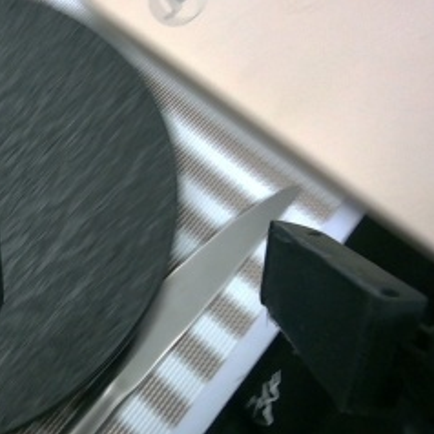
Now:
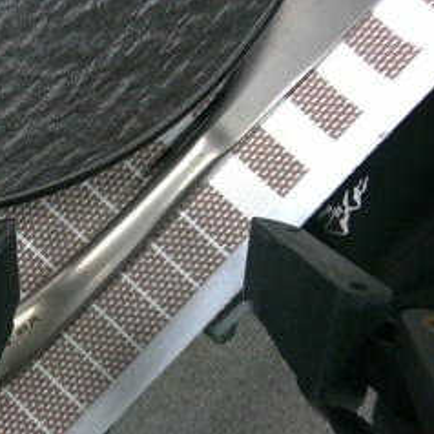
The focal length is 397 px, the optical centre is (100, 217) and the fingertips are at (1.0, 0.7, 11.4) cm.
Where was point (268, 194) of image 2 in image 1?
[164, 425]
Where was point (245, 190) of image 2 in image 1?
[145, 425]
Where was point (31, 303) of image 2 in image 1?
out of view
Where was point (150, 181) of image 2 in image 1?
[74, 417]
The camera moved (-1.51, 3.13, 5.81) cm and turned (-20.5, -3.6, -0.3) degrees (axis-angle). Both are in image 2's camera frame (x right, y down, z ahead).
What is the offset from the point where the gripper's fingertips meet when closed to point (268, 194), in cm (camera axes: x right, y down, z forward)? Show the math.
In image 1: (164, 425)
Lens distortion: small
Corrected for the turn = (164, 425) rotated by (20.5, 3.6, 0.3) degrees = (181, 268)
Disparity in x = 181 - 268 = -87 px
Pixels from centre = 181 - 100 = 81 px
Depth = (focal length · move right - pixels from centre · move ahead) / disparity = (397 · (-1.51) - 81 · 5.81) / (-87) = (-599.47 - 470.61) / (-87) = -1070.08 / (-87) = 12.3 cm
Right of the camera = (x - centre x) · depth / focal length = (268 - 100) · 12.3 / 397 = 5.2 cm
Down from the camera = (y - centre y) · depth / focal length = (194 - 217) · 12.3 / 397 = -0.7 cm
From the fingertips = (right, down, depth) - fingertips = (5.2, -0.7, 12.3) - (1.0, 0.7, 11.4) = (4.2, -1.4, 0.9) cm
Would the fingertips close on that exact spot? maybe
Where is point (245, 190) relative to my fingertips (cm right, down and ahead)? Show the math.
In image 1: (145, 425)
Lens distortion: small
Corrected for the turn = (145, 425) rotated by (20.5, 3.6, 0.3) degrees = (164, 268)
Disparity in x = 164 - 245 = -81 px
Pixels from centre = 164 - 100 = 64 px
Depth = (focal length · move right - pixels from centre · move ahead) / disparity = (397 · (-1.51) - 64 · 5.81) / (-81) = (-599.47 - 371.84) / (-81) = -971.31 / (-81) = 12.0 cm
Right of the camera = (x - centre x) · depth / focal length = (245 - 100) · 12.0 / 397 = 4.4 cm
Down from the camera = (y - centre y) · depth / focal length = (190 - 217) · 12.0 / 397 = -0.8 cm
From the fingertips = (right, down, depth) - fingertips = (4.4, -0.8, 12.0) - (1.0, 0.7, 11.4) = (3.4, -1.5, 0.6) cm
Would the fingertips close on that exact spot? maybe
